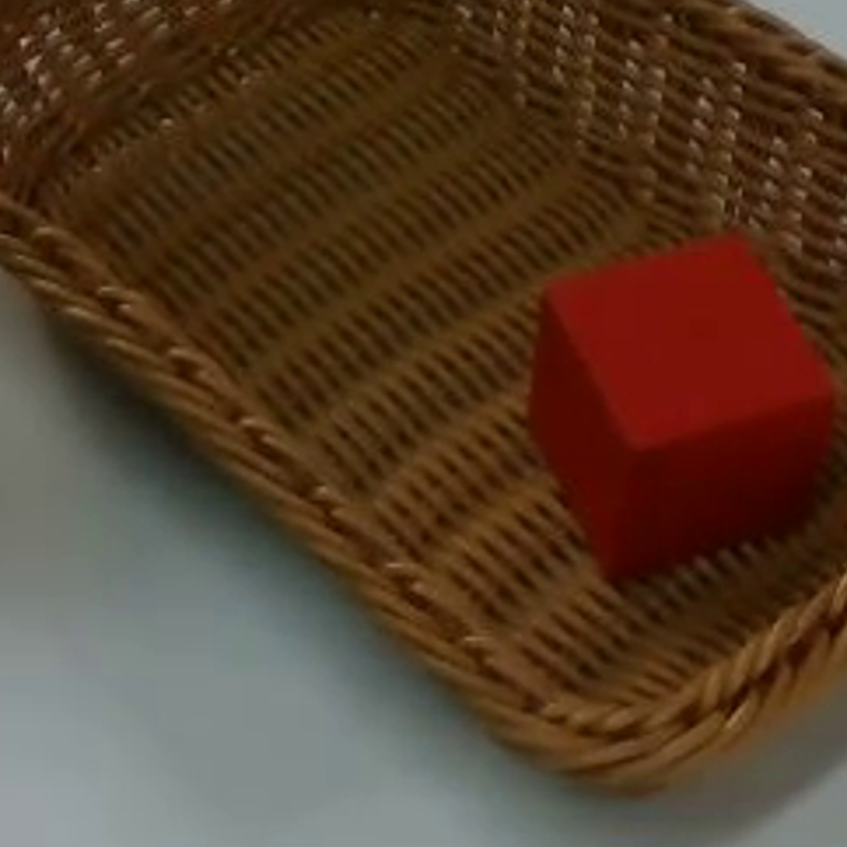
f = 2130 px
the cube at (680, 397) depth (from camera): 45 centimetres.
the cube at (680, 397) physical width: 7 centimetres.
